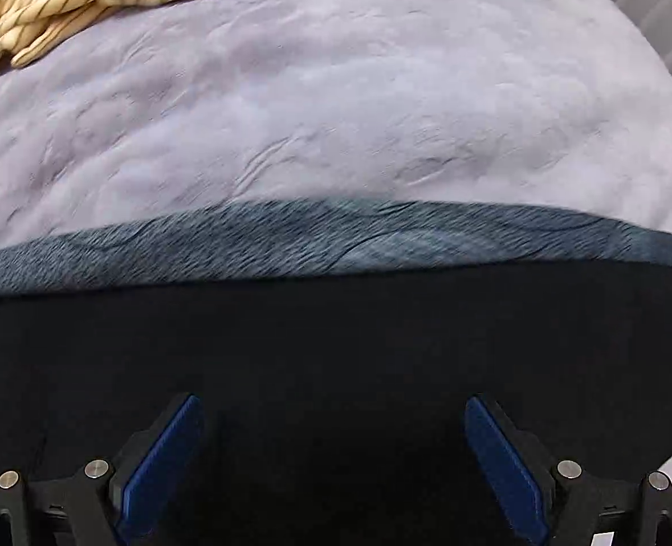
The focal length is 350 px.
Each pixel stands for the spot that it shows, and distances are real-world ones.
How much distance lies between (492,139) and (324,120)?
0.289 feet

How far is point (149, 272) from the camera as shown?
15.5 centimetres

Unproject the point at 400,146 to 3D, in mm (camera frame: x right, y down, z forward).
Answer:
(32, -62, 162)

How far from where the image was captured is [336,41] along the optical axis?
0.18m

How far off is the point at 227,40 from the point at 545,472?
26.5cm

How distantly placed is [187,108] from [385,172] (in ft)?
0.37

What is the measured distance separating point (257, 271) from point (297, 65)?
0.394ft

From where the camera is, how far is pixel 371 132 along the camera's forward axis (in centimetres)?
16.2

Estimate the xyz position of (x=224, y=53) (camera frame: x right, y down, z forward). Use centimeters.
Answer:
(-6.8, -13.8, 18.0)

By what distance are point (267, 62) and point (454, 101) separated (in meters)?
0.11

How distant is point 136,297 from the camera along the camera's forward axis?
0.15m

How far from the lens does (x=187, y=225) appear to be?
6.08 inches

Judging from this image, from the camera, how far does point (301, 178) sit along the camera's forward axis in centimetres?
15.9

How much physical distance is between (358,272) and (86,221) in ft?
0.47

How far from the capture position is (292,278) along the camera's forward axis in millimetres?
158

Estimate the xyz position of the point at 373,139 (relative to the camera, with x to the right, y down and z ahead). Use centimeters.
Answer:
(1.8, -6.5, 16.2)

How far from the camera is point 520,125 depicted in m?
0.17

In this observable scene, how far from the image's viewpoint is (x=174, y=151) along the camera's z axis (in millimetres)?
157
